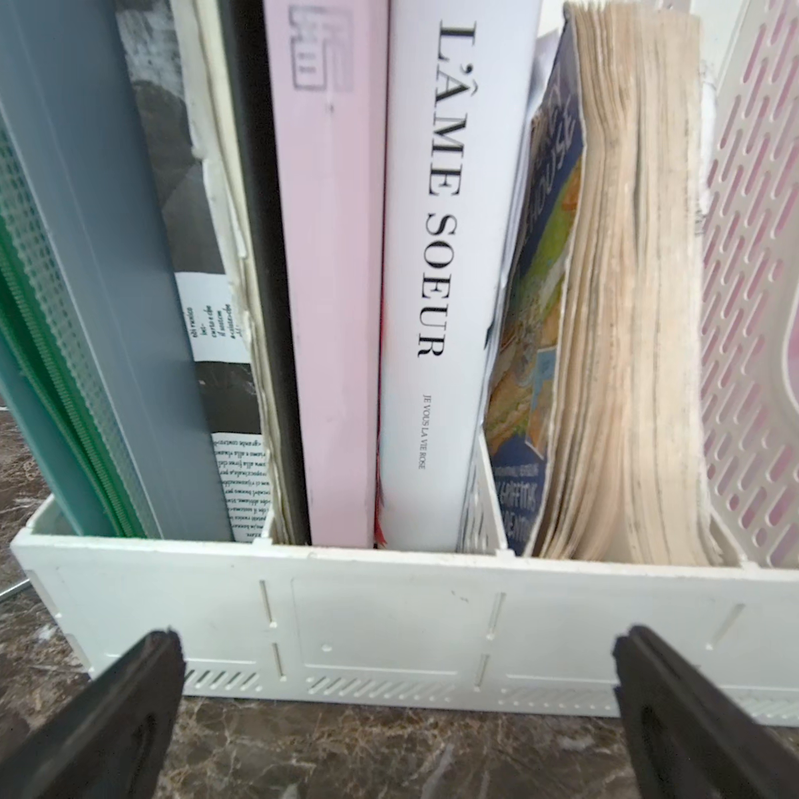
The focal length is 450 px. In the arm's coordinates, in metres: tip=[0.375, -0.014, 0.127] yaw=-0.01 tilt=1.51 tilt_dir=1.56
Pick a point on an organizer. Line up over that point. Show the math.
Organizer: pixel (379, 623)
Going straight down, the gripper lands: below the image
Offset right in the image ~ -0.003 m
Offset up in the image ~ 0.045 m
Image right, in the arm's axes = (cos(yaw), sin(yaw)) = (cos(-0.01), sin(-0.01)) = (1.000, -0.010)
Image up, in the arm's axes = (-sin(yaw), cos(yaw)) = (0.010, 1.000)
Move = offset right * image right + offset up * image up = -0.003 * (1.000, -0.010) + 0.045 * (0.010, 1.000) = (-0.003, 0.045) m
Target = tip + move = (0.375, -0.014) + (-0.003, 0.045) = (0.372, 0.031) m
Length of the move = sqrt((-0.003)**2 + 0.045**2) = 0.045 m
Lined up before moving (within 0.02 m)? 0.045 >= 0.02, so no
